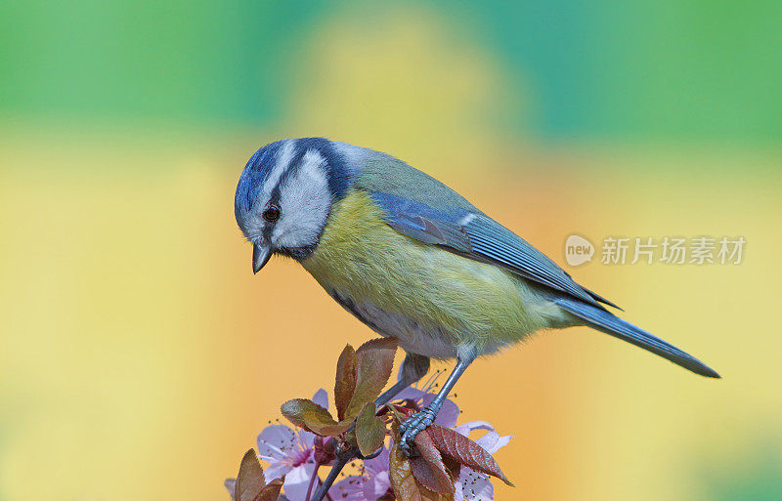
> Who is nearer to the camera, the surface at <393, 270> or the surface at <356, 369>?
surface at <356, 369>
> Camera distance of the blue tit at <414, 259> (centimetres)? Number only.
22.8
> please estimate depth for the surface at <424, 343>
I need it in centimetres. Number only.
23.1
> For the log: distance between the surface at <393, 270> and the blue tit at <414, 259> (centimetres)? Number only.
0.6
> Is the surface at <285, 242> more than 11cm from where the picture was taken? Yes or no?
Yes
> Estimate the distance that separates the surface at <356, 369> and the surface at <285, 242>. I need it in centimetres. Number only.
4.6
